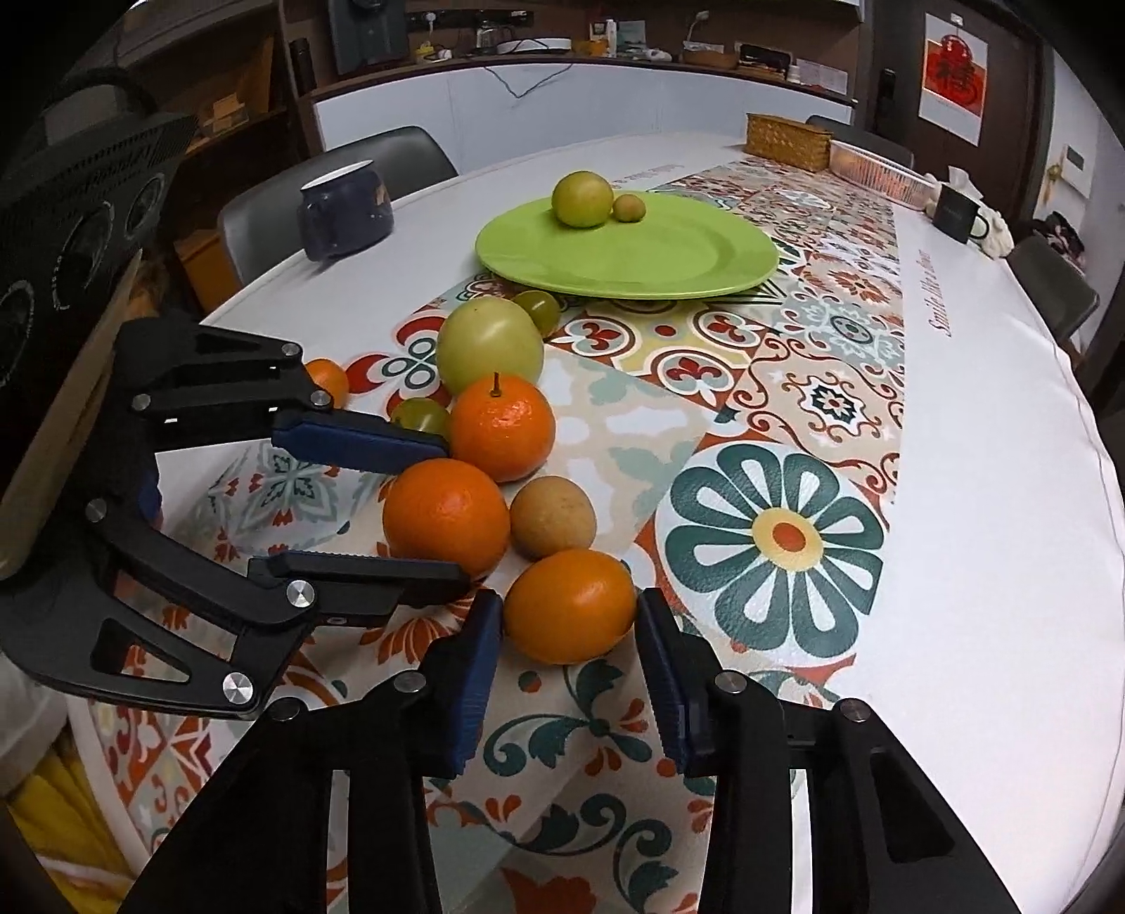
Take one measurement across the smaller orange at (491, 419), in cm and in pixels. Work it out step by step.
Real size ≈ 3.9 cm
Edges: (456, 400), (550, 452)
Size in the image = √((550 − 456)² + (452 − 400)²) = 107 px
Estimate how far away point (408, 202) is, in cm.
43.8
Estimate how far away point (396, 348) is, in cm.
22.8
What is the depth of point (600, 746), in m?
0.109
